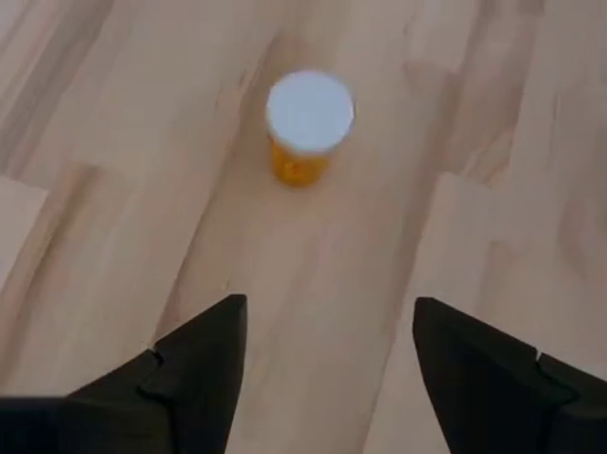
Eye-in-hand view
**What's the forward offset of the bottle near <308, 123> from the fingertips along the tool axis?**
Around 13.3 centimeters to go.

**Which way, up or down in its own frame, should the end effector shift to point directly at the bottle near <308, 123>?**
You'd move up.

